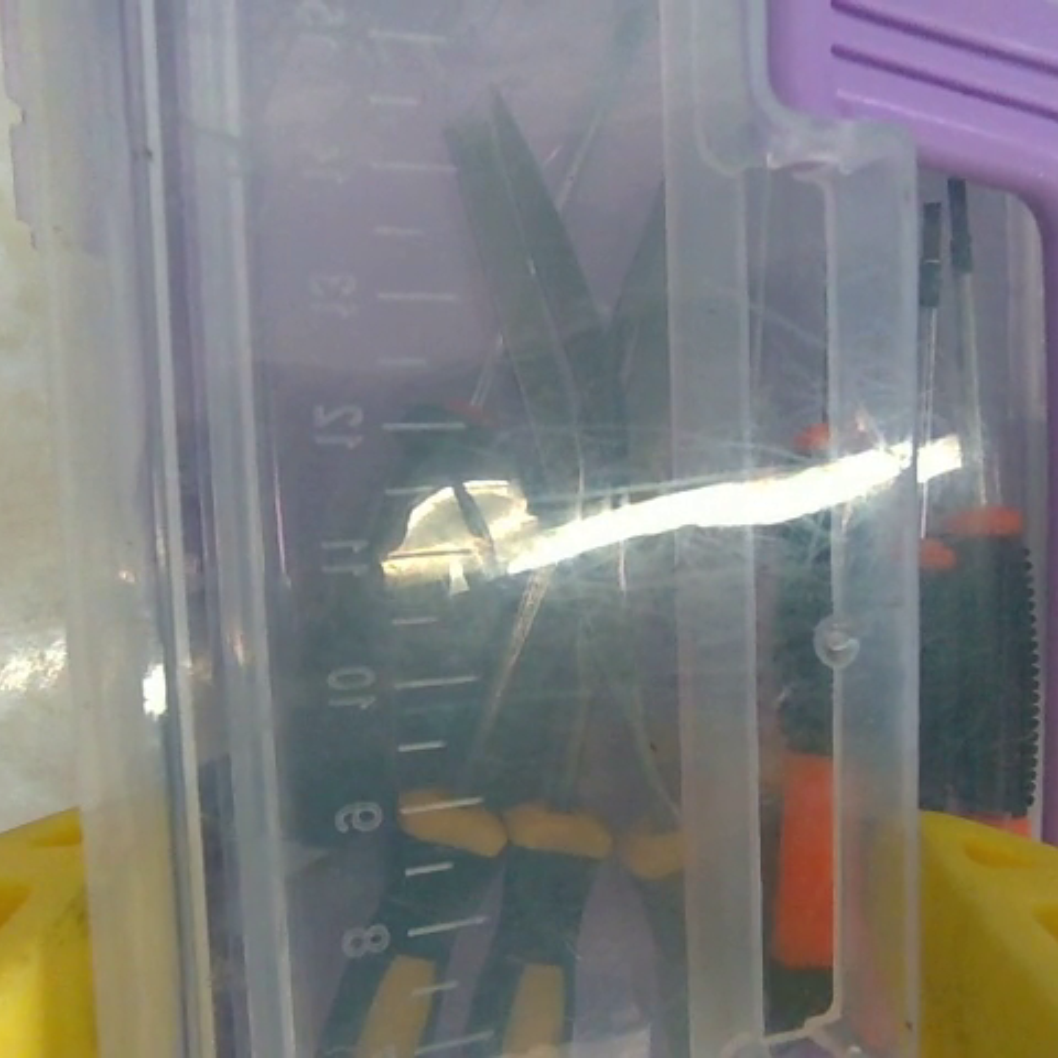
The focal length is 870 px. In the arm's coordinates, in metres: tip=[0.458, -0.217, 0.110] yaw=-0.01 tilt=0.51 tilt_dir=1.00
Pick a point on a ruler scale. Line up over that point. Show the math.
Ruler scale: pixel (386, 664)
Where the gripper would land: (530, 852)
Error right in the picture ~ -0.017 m
Error up in the picture ~ 0.024 m
Picture right, in the arm's axes = (cos(yaw), sin(yaw)) = (cos(-0.01), sin(-0.01)) = (1.000, -0.010)
Picture up, in the arm's axes = (-sin(yaw), cos(yaw)) = (0.010, 1.000)
Move = error right * picture right + error up * picture up = -0.017 * (1.000, -0.010) + 0.024 * (0.010, 1.000) = (-0.017, 0.024) m
Target = tip + move = (0.458, -0.217) + (-0.017, 0.024) = (0.441, -0.193) m
Distance to move = sqrt((-0.017)**2 + 0.024**2) = 0.029 m
Lined up before the move (within 0.02 m)? 0.029 >= 0.02, so no
